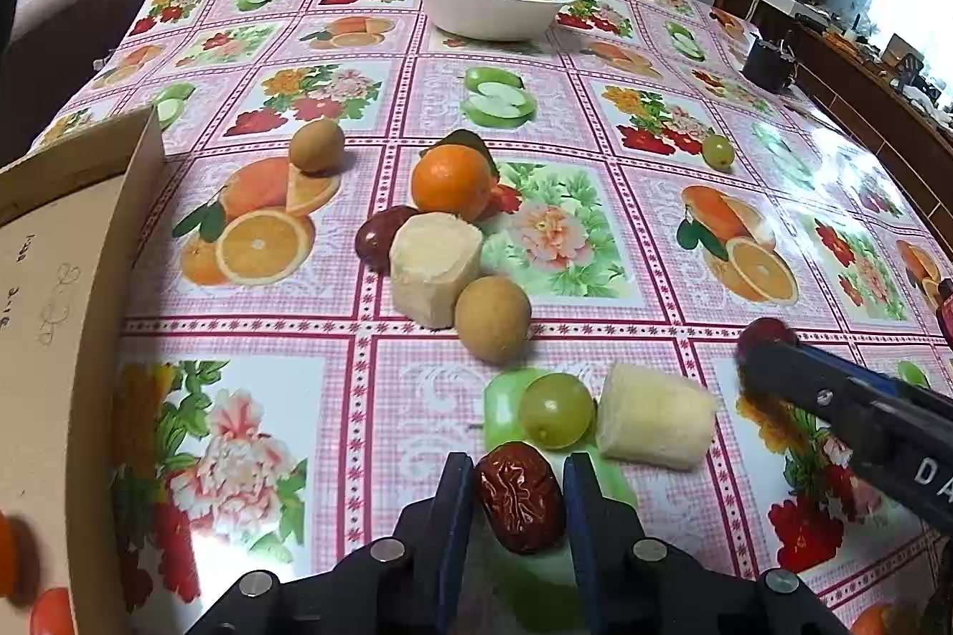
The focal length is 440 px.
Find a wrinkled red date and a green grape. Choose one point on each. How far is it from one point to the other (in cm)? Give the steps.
Wrinkled red date: pixel (519, 508), depth: about 11.4 cm
Green grape: pixel (557, 411), depth: about 12.9 cm
Offset in the image plane: about 2.7 cm
Depth offset = 12.9 - 11.4 = 1.5 cm
Straight-line distance = sqrt(offset in the image plane^2 + depth offset^2) = sqrt(2.7^2 + 1.5^2) = 3.1 cm
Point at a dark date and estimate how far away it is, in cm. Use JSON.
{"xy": [376, 237], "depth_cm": 15.4}
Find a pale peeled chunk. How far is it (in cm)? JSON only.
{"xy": [654, 415], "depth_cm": 12.0}
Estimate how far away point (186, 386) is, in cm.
12.3
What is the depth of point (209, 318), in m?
0.138
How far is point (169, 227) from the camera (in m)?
0.156
